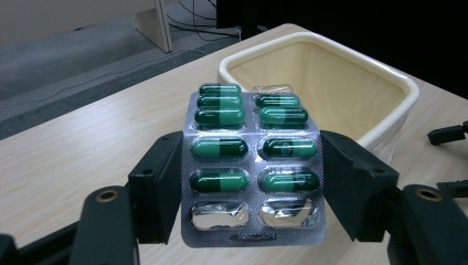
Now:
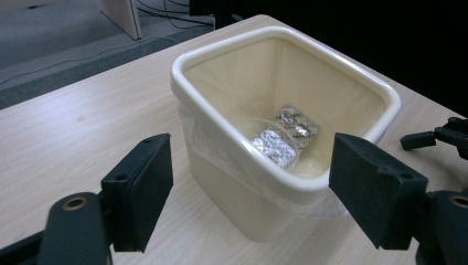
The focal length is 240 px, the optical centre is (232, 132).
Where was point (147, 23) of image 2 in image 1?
[177, 37]
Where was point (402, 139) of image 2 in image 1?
[429, 134]
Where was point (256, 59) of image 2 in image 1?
[286, 61]
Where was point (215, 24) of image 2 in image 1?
[241, 36]
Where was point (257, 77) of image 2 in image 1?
[287, 77]
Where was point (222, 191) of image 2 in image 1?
hidden
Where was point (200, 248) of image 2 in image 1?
hidden
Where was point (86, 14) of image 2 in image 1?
[123, 32]
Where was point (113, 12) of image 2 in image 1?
[146, 29]
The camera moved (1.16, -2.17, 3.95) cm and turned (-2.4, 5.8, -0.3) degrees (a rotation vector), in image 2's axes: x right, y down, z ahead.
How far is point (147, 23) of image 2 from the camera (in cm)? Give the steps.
Match in image 1: (177, 37)
Lens distortion: small
With the camera's turn undone = (177, 37) rotated by (2.4, -5.8, 0.3) degrees = (150, 22)
Parallax in x = 150 - 147 = 3 px, too small to triangulate
Depth by eye ≈ 179.3 cm
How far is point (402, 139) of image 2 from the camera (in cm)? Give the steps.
Match in image 1: (429, 134)
Lens distortion: small
With the camera's turn undone = (429, 134) rotated by (2.4, -5.8, 0.3) degrees = (391, 125)
Parallax in y = 125 - 139 = -14 px
Pixels from centre = 125 - 132 = -7 px
Depth = (focal length × move down - pixels from centre × move ahead) / parallax = (240 × (-2.17) - (-7) × 3.95) / (-14) = (-520.8 - (-27.65)) / (-14) = -493.15 / (-14) = 35.2 cm
